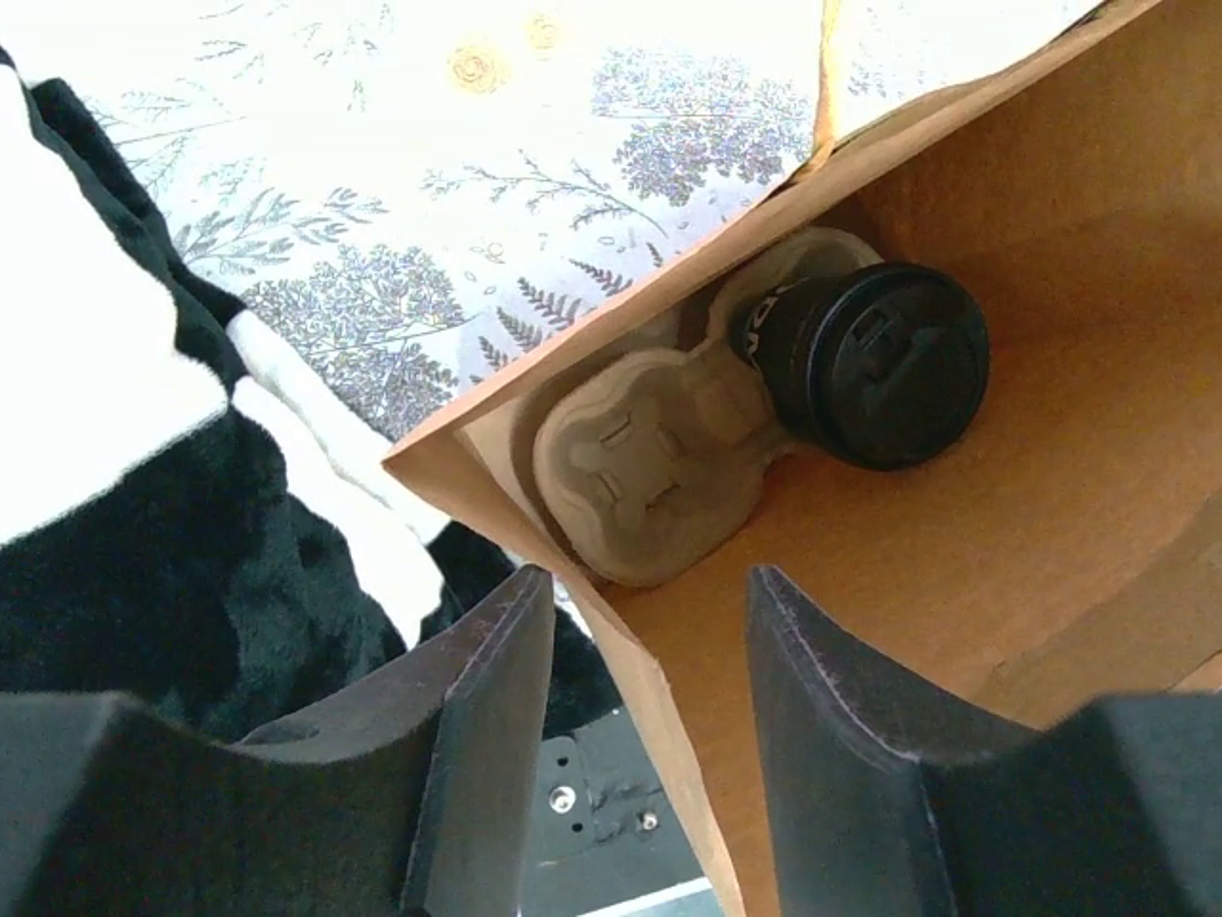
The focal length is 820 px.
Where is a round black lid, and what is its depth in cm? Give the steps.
Location: (905, 352)
Endpoints: (857, 464), (940, 273)
Size in the image = sqrt((940 - 857)^2 + (464 - 273)^2) = 208 px
Actual size: about 8.6 cm
Distance = focal length * actual size / size in the image = 820 * 8.6 / 208 = 33.9 cm
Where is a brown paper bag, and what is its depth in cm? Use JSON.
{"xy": [1186, 191], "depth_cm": 24.7}
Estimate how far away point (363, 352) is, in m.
0.422
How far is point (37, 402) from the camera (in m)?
0.251
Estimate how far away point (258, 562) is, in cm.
30.6
